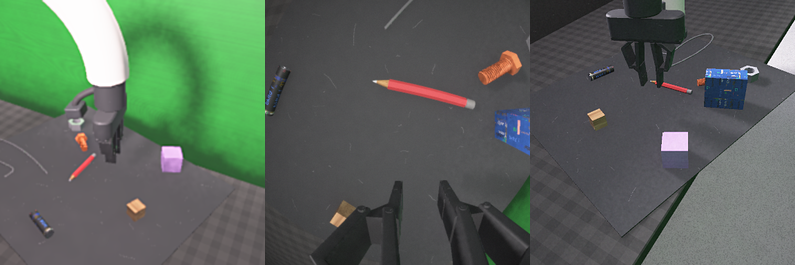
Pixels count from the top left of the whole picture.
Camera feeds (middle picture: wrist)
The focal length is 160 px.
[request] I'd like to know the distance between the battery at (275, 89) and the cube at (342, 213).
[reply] Somewhere around 17.3 centimetres.
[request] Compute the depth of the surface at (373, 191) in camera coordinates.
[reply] 18.7 centimetres.
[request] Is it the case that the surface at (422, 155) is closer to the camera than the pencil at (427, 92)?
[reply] no
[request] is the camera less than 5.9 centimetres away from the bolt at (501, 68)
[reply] no
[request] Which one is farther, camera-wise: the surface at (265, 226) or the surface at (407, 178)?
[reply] The surface at (265, 226) is more distant.
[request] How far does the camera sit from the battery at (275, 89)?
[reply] Close to 14.6 centimetres.
